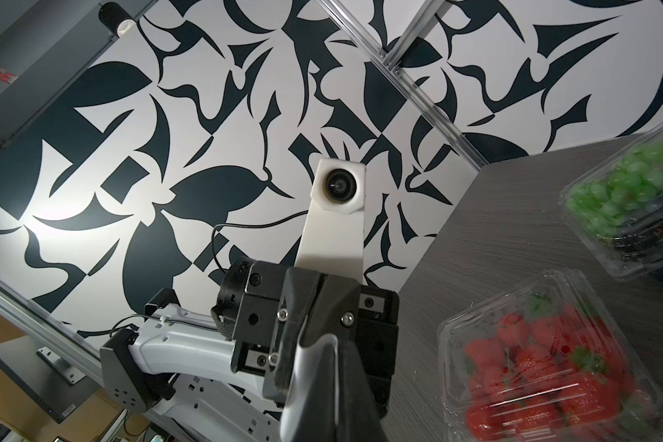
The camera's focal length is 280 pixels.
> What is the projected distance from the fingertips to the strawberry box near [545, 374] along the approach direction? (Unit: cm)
11.9
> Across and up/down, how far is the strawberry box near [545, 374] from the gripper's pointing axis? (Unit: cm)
21.2 to the right and 19.3 down
